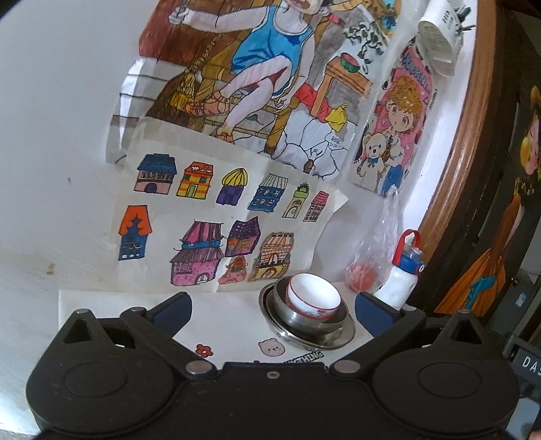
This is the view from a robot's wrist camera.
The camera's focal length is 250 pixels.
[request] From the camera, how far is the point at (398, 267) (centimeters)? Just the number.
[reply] 58.0
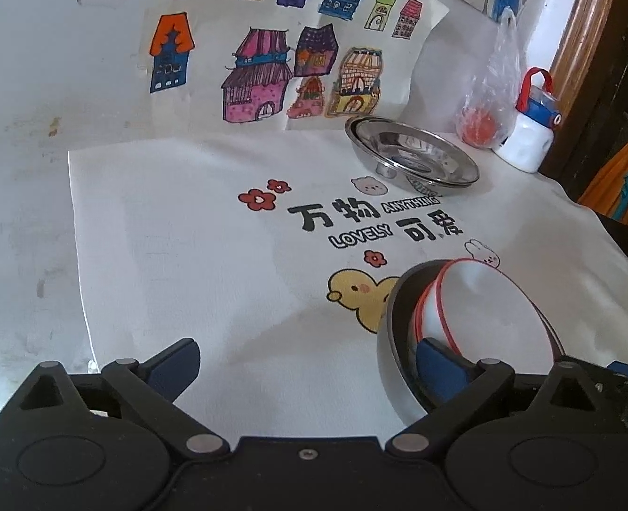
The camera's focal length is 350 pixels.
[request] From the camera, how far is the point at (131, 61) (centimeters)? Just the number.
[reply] 26.2
